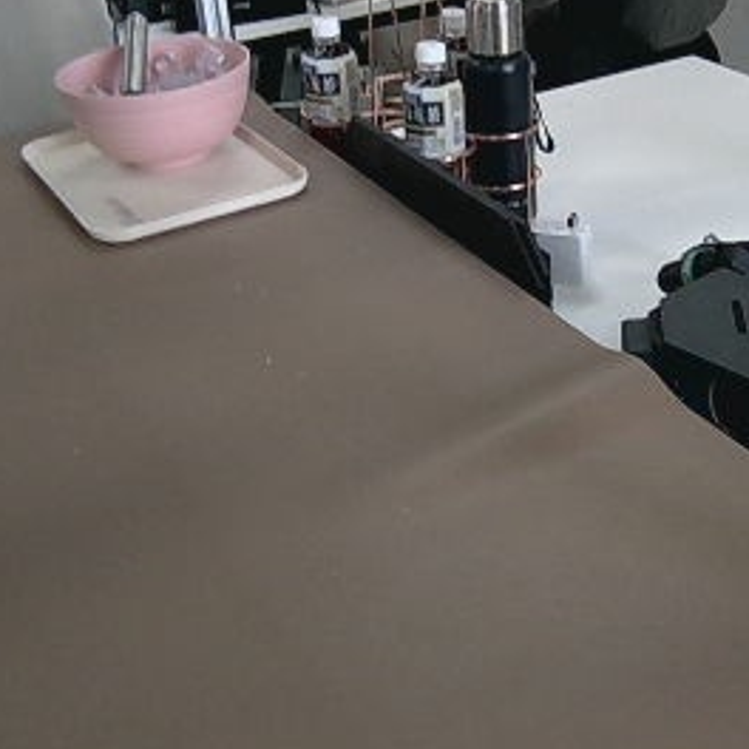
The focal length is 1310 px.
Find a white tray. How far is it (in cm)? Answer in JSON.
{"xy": [120, 202], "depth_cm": 129.0}
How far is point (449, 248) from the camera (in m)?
1.15
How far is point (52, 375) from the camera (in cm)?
99.7
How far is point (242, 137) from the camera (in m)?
1.43
